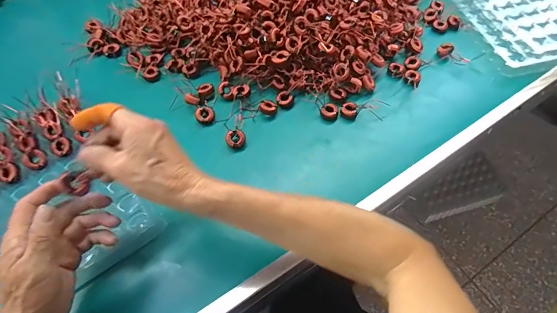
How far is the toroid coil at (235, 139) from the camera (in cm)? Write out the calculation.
Opposite edges: (225, 139), (246, 139)
Actual size ≈ 3.0 cm
Size in the image = 246 - 225 = 21 px
Focal length ≈ 340 px
Depth = focal length × actual size / size in the image = 340 × 3.0 / 21 = 48.6 cm
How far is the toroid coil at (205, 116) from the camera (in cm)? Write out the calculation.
Opposite edges: (194, 115), (214, 115)
Actual size ≈ 3.1 cm
Size in the image = 214 - 194 = 20 px
Depth = focal length × actual size / size in the image = 340 × 3.1 / 20 = 52.7 cm
